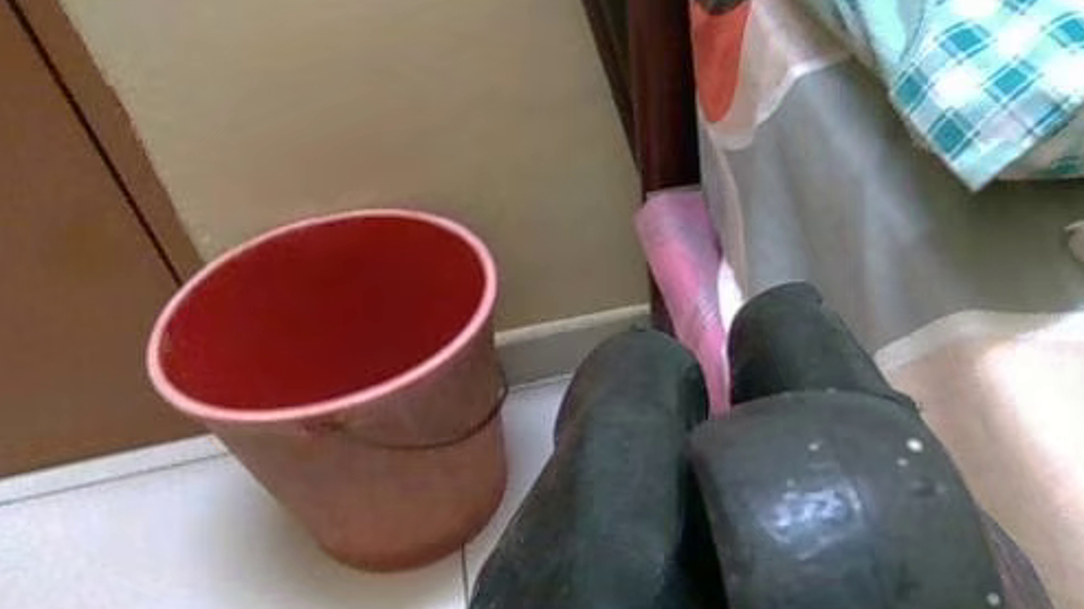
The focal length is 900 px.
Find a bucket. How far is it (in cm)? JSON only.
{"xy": [403, 440], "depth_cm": 77.9}
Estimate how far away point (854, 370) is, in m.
0.090
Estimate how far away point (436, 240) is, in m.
0.874
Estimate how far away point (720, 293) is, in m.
0.689
